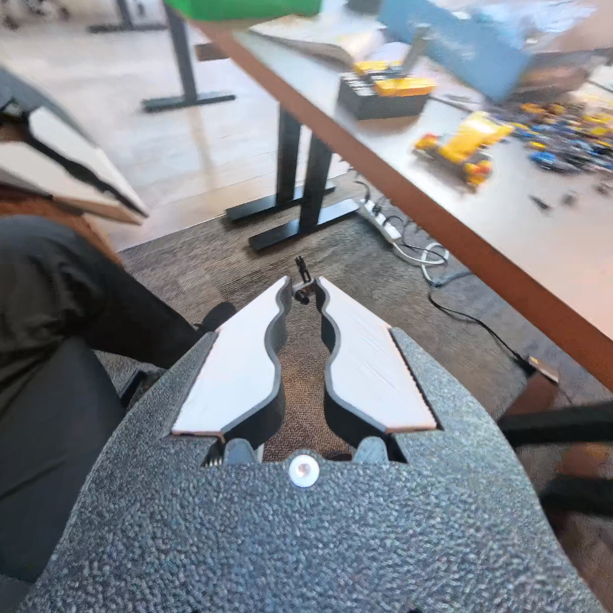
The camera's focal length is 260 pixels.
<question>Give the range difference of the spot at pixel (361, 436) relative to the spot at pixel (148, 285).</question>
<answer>About -854 mm.</answer>
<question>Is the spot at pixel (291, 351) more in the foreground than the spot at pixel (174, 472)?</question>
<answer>no</answer>
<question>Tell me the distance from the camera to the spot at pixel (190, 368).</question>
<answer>Estimated at 79 mm.</answer>
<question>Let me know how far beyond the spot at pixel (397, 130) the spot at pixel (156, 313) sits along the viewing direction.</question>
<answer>The gap is 215 mm.</answer>
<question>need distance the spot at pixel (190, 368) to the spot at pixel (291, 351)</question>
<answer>Approximately 799 mm.</answer>
